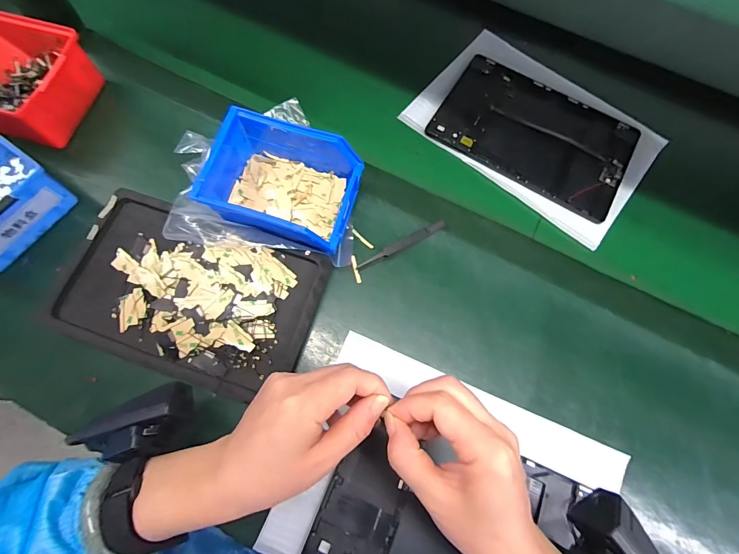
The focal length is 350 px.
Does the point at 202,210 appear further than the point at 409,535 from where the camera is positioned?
Yes

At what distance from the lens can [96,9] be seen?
494mm

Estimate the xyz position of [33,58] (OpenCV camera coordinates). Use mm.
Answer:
(-458, -299, 447)

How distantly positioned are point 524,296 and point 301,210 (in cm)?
25.6

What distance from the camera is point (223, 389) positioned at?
0.327 m

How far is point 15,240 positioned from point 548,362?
0.589 m

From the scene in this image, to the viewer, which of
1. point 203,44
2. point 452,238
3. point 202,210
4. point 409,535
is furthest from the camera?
point 203,44

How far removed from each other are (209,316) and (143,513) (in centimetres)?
16.4

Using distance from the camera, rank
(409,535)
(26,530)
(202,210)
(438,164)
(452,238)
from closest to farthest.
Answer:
(26,530), (409,535), (202,210), (452,238), (438,164)

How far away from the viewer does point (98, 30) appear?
472mm

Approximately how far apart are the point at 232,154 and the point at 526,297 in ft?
1.136

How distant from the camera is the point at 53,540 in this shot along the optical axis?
0.213 metres

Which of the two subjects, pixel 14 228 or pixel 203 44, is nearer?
pixel 14 228

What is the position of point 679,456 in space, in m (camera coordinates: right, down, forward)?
(0.293, 0.169, 0.355)

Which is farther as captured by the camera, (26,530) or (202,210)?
(202,210)

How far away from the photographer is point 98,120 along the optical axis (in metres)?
0.441

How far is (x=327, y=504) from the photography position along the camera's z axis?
1.046 feet

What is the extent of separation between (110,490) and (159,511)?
0.038 metres

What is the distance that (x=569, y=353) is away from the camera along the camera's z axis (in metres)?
0.377

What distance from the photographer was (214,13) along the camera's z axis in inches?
26.98

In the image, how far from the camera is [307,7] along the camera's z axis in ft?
2.715

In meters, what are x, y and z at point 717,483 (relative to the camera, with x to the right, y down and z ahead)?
(0.323, 0.191, 0.351)

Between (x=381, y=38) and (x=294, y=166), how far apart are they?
701 mm
